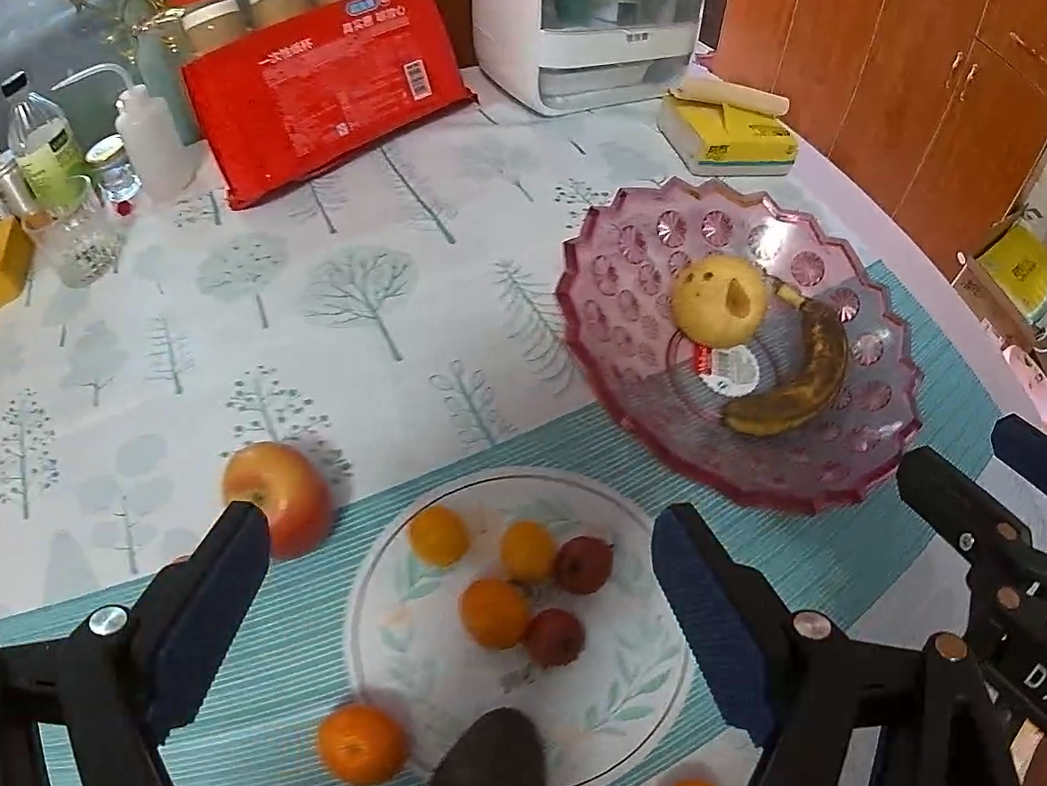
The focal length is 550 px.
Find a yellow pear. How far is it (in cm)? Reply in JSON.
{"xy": [718, 300], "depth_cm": 34.3}
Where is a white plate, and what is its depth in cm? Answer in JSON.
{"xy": [636, 678], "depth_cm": 25.8}
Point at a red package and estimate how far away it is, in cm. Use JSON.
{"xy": [325, 100], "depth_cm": 46.4}
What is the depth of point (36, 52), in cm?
42.1
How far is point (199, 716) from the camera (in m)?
0.246
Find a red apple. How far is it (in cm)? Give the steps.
Location: (277, 498)
Edges: (240, 450), (321, 542)
Apparent size = √((321 − 240)² + (542 − 450)²) = 123 px
Actual size ≈ 6.7 cm
Depth = focal length × actual size ÷ apparent size = 550 × 6.7 ÷ 123 = 30.0 cm
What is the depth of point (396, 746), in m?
0.223
